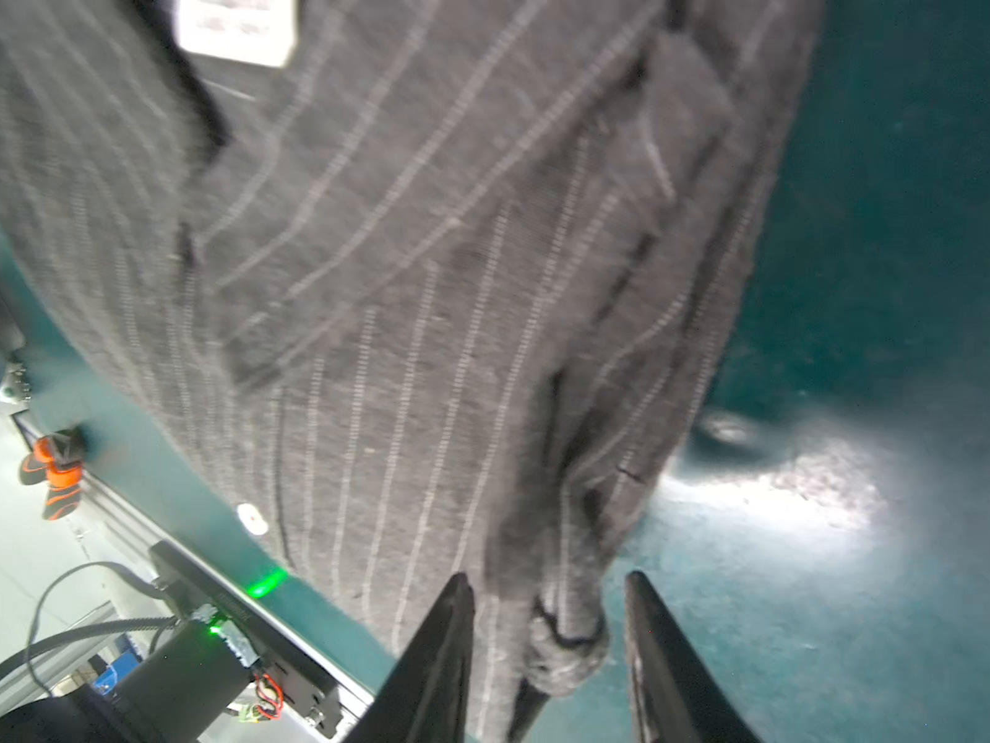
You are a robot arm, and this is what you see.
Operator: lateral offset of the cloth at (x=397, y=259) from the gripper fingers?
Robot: For the cloth at (x=397, y=259): 2.9 cm left.
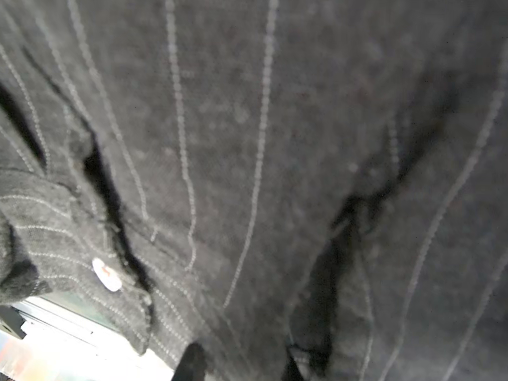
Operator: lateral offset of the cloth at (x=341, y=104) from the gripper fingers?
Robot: For the cloth at (x=341, y=104): 1.7 cm right.
